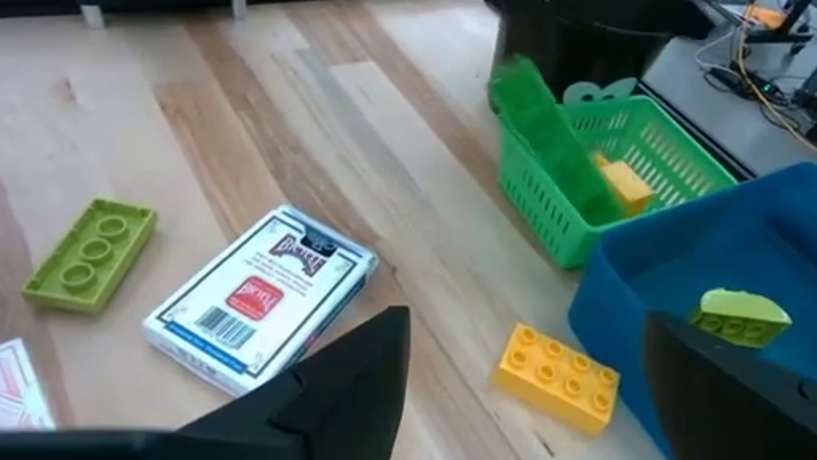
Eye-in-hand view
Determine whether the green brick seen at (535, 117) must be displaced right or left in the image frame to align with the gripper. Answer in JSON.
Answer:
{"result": "left"}
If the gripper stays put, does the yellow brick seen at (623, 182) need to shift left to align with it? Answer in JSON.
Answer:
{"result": true}
